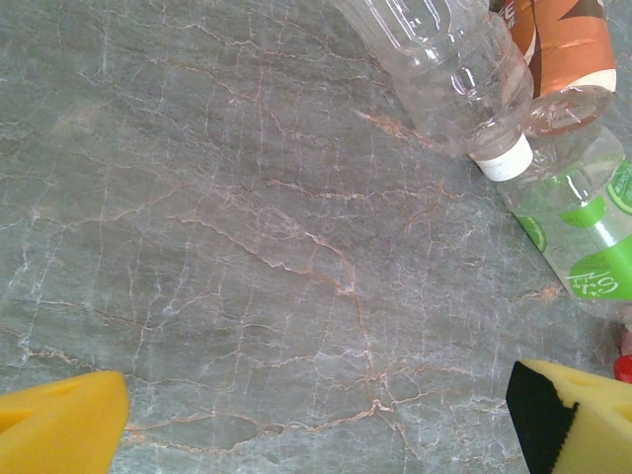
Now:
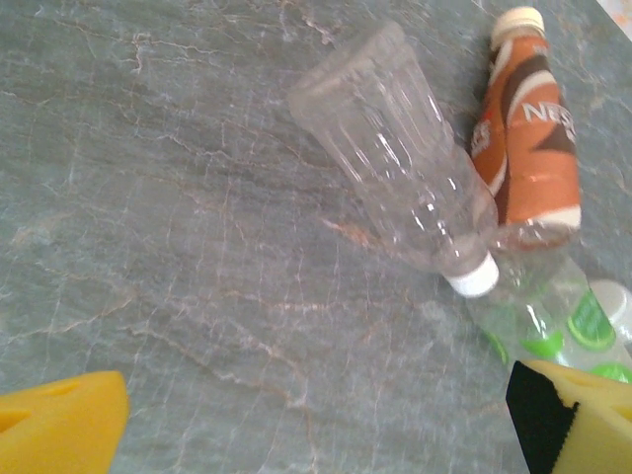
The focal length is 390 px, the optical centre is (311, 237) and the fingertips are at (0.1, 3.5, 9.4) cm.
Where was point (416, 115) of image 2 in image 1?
out of view
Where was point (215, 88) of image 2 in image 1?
out of view
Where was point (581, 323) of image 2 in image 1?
[621, 190]
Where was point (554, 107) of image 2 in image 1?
out of view
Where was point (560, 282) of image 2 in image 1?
[597, 152]
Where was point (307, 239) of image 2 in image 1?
[342, 129]
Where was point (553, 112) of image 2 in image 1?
out of view
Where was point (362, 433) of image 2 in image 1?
[411, 319]
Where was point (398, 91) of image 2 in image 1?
out of view
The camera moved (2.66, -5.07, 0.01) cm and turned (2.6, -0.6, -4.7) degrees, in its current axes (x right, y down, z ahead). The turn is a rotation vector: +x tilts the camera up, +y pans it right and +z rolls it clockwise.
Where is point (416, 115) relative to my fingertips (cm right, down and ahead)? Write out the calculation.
Same point in image 1: out of view, so can't triangulate
Depth by eye ≈ 17.2 cm
Right of the camera = (x - centre x) · depth / focal length = (416 - 311) · 17.2 / 390 = 4.6 cm
Down from the camera = (y - centre y) · depth / focal length = (115 - 237) · 17.2 / 390 = -5.4 cm
From the fingertips = (right, down, depth) - fingertips = (4.6, -5.4, 17.2) - (0.1, 3.5, 9.4) = (4.5, -8.9, 7.8) cm
Would closing now pinch that exact spot? no
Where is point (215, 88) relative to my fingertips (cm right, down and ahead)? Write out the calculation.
Same point in image 1: out of view, so can't triangulate
Depth by eye ≈ 21.3 cm
Right of the camera = (x - centre x) · depth / focal length = (215 - 311) · 21.3 / 390 = -5.2 cm
Down from the camera = (y - centre y) · depth / focal length = (88 - 237) · 21.3 / 390 = -8.1 cm
From the fingertips = (right, down, depth) - fingertips = (-5.2, -8.1, 21.3) - (0.1, 3.5, 9.4) = (-5.3, -11.6, 11.9) cm
Would closing now pinch that exact spot? no
